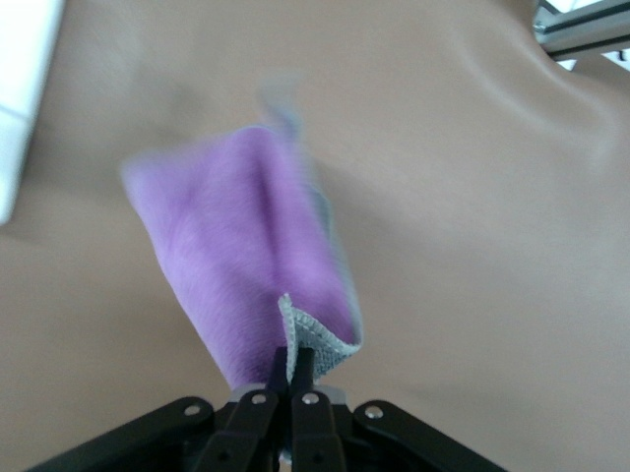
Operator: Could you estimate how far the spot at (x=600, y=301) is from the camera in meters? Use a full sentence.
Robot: From where the picture was taken, the spot at (x=600, y=301) is about 0.586 m away.
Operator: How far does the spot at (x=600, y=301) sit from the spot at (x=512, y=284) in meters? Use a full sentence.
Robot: The distance from the spot at (x=512, y=284) to the spot at (x=600, y=301) is 0.168 m.
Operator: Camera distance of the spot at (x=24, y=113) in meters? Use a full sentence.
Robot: The spot at (x=24, y=113) lies at roughly 0.363 m from the camera.
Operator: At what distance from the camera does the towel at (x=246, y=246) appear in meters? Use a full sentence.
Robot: The z-distance from the camera to the towel at (x=246, y=246) is 0.197 m.
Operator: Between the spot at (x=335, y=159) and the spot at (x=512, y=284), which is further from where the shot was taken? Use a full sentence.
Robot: In this photo, of the spot at (x=512, y=284) and the spot at (x=335, y=159), the more distant one is the spot at (x=512, y=284).
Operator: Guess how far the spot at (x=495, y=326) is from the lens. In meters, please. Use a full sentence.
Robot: The z-distance from the camera to the spot at (x=495, y=326) is 0.557 m.
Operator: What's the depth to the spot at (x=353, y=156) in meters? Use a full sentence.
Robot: Relative to the camera, the spot at (x=353, y=156) sits at a depth of 0.449 m.
